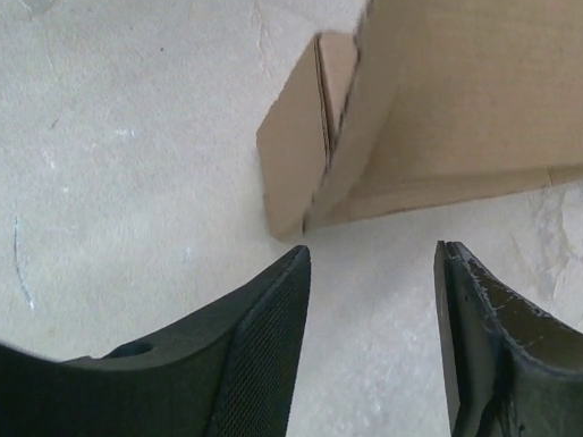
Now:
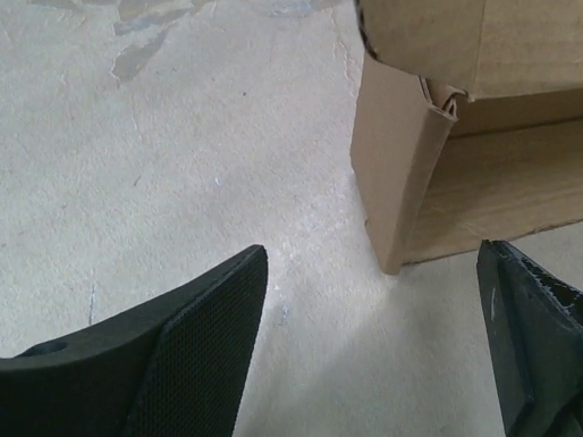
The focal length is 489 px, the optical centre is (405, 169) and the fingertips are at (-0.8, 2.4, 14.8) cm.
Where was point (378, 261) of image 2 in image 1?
[269, 226]
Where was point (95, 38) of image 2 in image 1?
out of view
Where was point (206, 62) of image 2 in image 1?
[124, 8]
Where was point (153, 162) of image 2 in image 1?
[70, 107]
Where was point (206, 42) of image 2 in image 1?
out of view
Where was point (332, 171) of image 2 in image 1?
[237, 138]
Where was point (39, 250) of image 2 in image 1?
out of view
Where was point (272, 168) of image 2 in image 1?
[184, 128]
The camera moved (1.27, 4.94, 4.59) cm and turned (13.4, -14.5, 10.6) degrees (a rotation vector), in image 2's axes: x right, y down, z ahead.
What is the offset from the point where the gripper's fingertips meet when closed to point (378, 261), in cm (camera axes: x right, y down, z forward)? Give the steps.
Same point in image 1: (269, 226)
Lens distortion: small
With the camera's turn undone = (269, 226) rotated by (-13.4, 14.5, -10.6) degrees = (416, 357)
Disparity in y = 357 - 261 = 96 px
Pixels from centre = 357 - 169 = 188 px
Depth = (focal length * move down - pixels from centre * move ahead) / disparity = (489 * 4.94 - 188 * 4.59) / 96 = (2415.66 - 862.92) / 96 = 1552.74 / 96 = 16.2 cm
Right of the camera = (x - centre x) * depth / focal length = (378 - 405) * 16.2 / 489 = -0.9 cm
Down from the camera = (y - centre y) * depth / focal length = (261 - 169) * 16.2 / 489 = 3.0 cm
Offset = (right, down, depth) - fingertips = (-0.9, 3.0, 16.2) - (-0.8, 2.4, 14.8) = (-0.1, 0.6, 1.4) cm
Would the fingertips close on that exact spot? maybe
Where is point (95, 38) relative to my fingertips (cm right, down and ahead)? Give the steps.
Same point in image 1: out of view, so can't triangulate
Estimated depth: about 21.7 cm
Right of the camera: about -13.9 cm
Down from the camera: about -5.9 cm
Offset = (right, down, depth) - fingertips = (-13.9, -5.9, 21.7) - (-0.8, 2.4, 14.8) = (-13.1, -8.3, 6.9) cm
Would the fingertips close on that exact spot? no
